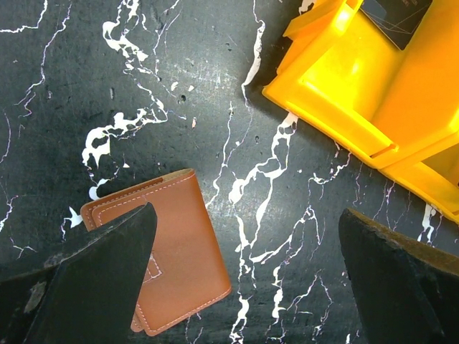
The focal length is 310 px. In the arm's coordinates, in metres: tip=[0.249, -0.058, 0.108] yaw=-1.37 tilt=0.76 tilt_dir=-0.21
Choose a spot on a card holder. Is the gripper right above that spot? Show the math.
Card holder: pixel (181, 244)
Spot straight below the gripper: (201, 175)
Offset right in the picture ≈ -0.020 m
Offset up in the picture ≈ -0.045 m
Picture right, in the arm's axes = (cos(yaw), sin(yaw)) = (cos(-1.37), sin(-1.37)) = (0.199, -0.980)
Picture up, in the arm's axes = (-sin(yaw), cos(yaw)) = (0.980, 0.199)
Move = offset right · picture right + offset up · picture up = -0.020 · (0.199, -0.980) + (-0.045) · (0.980, 0.199) = (-0.048, 0.011) m
Target = tip + move = (0.249, -0.058) + (-0.048, 0.011) = (0.201, -0.047) m
Distance to move = √((-0.048)² + 0.011²) = 0.049 m
Lined up (within 0.02 m)? 0.049 ≥ 0.02, so no
